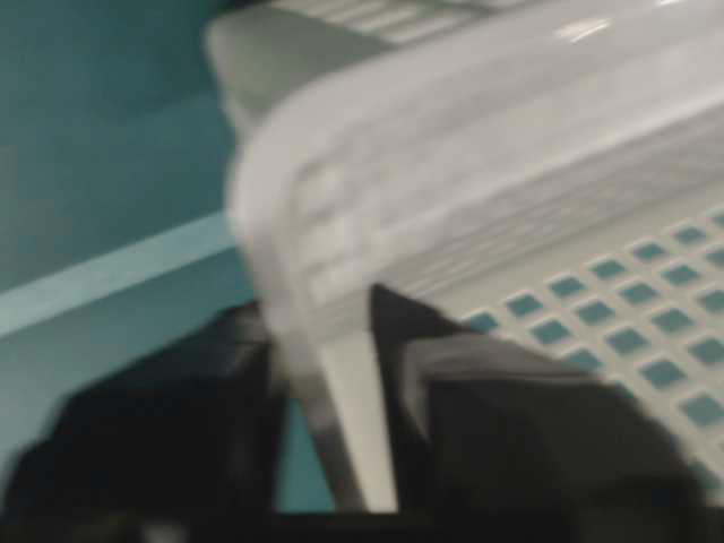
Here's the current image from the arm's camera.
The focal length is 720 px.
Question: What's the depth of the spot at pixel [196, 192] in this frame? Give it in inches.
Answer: 8.3

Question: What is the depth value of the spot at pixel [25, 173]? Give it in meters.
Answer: 0.192

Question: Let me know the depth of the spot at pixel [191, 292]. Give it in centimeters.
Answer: 22.4

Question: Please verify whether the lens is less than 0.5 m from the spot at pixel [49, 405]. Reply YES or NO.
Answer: YES

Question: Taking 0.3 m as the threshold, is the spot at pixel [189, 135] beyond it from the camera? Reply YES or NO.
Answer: NO

